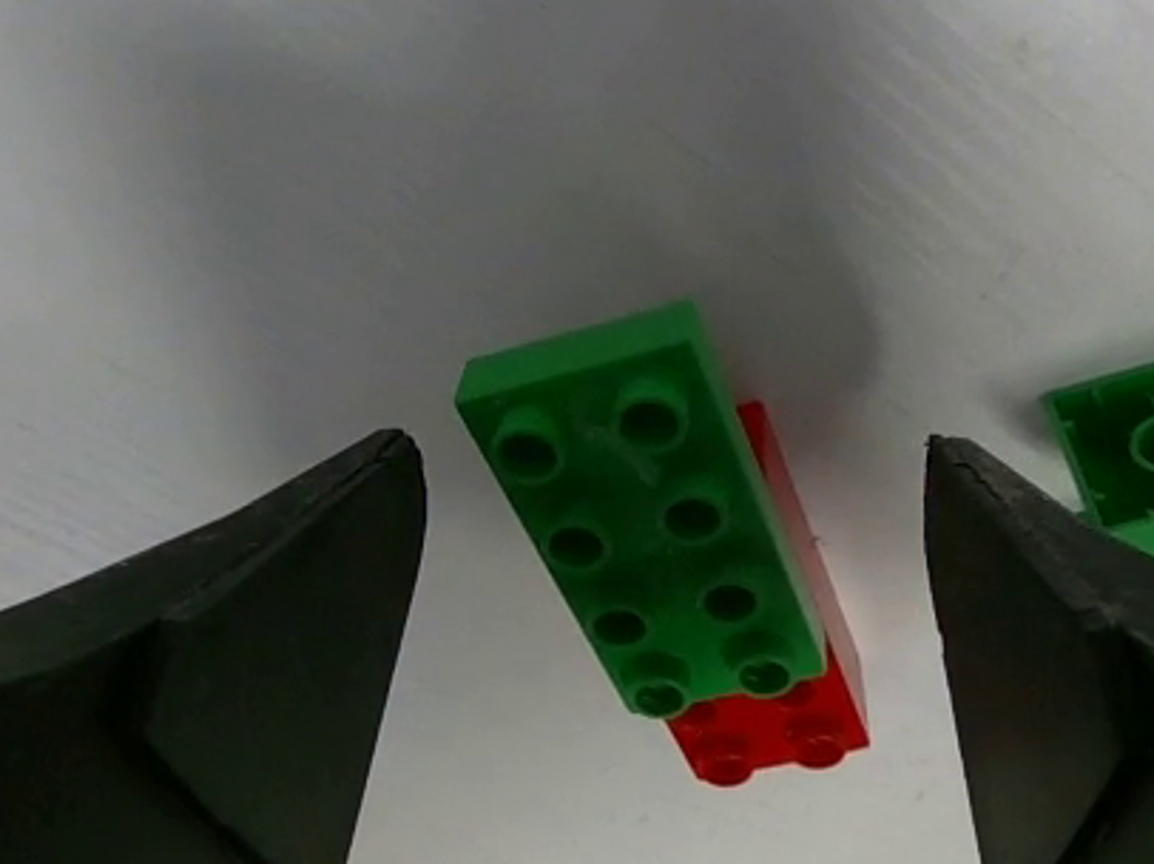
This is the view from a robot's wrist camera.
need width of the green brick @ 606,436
31 mm, roughly.
